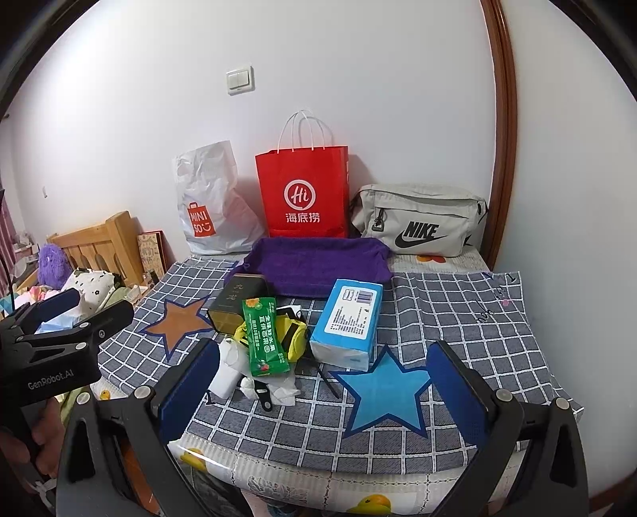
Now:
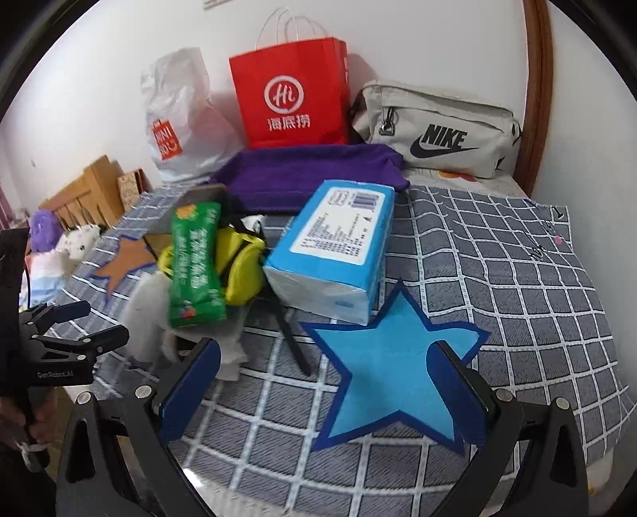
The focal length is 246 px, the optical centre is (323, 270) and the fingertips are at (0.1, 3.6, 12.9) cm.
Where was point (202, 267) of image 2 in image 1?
[270, 339]
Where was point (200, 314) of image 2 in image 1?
[272, 368]
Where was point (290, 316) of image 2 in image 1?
[322, 367]
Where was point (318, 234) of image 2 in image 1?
[339, 321]
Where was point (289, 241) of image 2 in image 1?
[323, 325]
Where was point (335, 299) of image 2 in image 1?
[350, 358]
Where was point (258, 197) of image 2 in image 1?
[288, 286]
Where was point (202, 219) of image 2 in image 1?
[265, 309]
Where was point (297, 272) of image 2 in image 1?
[329, 344]
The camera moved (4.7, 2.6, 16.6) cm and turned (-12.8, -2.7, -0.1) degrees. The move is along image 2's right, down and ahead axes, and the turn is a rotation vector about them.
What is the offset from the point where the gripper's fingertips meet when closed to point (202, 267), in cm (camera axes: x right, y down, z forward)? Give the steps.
Same point in image 1: (270, 339)
Lens distortion: too large to triangulate
Estimated depth: about 20.0 cm
Right of the camera: about -10.8 cm
Down from the camera: about -0.3 cm
From the fingertips = (right, down, depth) - fingertips = (-10.8, -0.3, 20.0) - (0.1, 3.6, 12.9) = (-10.9, -3.9, 7.1) cm
Between the fingers? no
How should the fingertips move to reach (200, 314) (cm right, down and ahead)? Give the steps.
Same point in image 1: (272, 368)
Lens distortion: too large to triangulate
Estimated depth: about 18.6 cm
Right of the camera: about -10.4 cm
Down from the camera: about 3.7 cm
From the fingertips = (right, down, depth) - fingertips = (-10.4, 3.7, 18.6) - (0.1, 3.6, 12.9) = (-10.5, 0.1, 5.7) cm
Between the fingers? no
